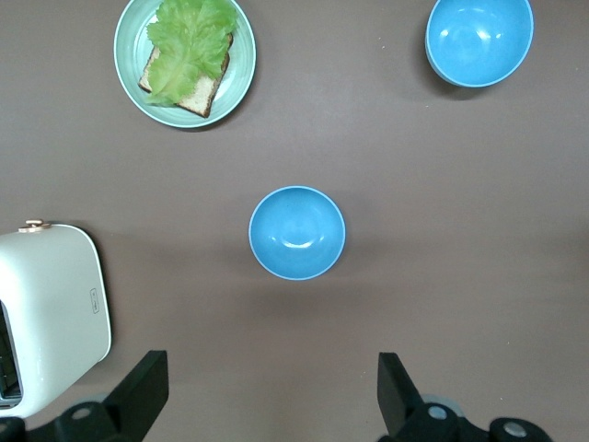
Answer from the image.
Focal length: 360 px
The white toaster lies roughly 0.422 meters from the fingertips.
